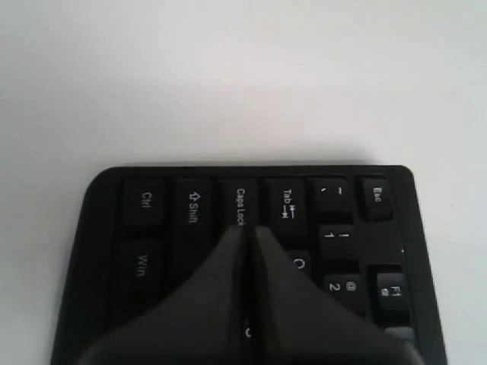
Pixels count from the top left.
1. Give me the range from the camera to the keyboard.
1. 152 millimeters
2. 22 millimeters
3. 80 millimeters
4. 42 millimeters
1
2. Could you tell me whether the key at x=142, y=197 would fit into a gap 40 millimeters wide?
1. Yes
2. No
1
